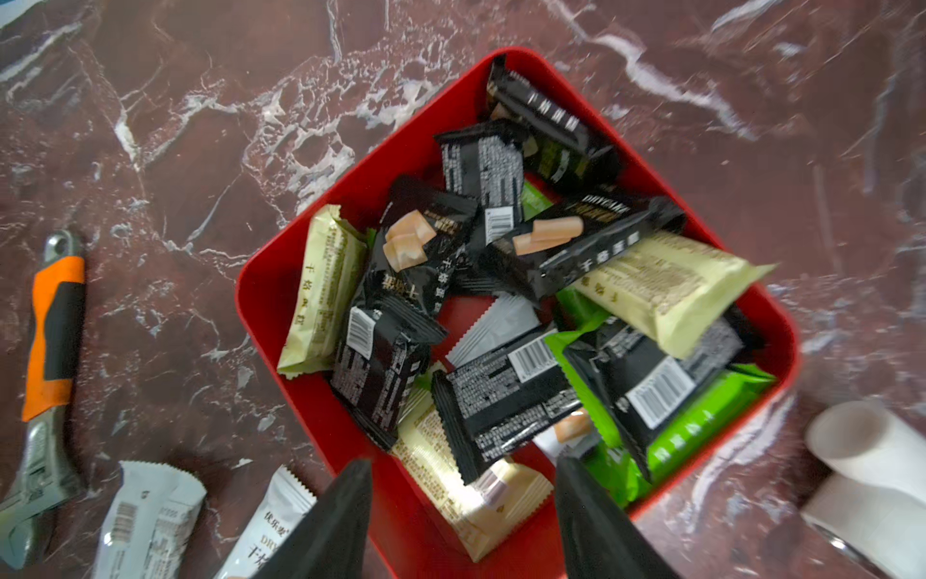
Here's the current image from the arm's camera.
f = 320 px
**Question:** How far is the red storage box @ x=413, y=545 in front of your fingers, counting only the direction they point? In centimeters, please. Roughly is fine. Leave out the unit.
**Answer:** 2

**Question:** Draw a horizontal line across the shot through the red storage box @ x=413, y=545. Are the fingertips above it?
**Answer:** yes

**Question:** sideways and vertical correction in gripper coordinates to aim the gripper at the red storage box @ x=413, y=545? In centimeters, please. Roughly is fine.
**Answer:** left: 2, then down: 8

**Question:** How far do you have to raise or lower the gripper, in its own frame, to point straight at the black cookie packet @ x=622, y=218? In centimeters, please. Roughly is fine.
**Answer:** up: 5

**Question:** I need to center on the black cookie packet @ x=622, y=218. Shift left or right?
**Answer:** right

